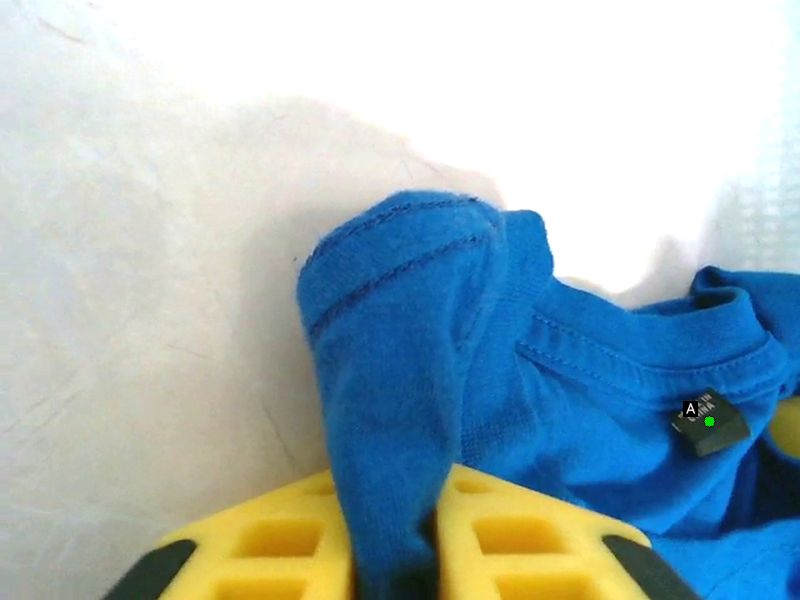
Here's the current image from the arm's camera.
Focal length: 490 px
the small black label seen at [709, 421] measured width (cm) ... 1.6
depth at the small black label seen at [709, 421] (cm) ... 12.4
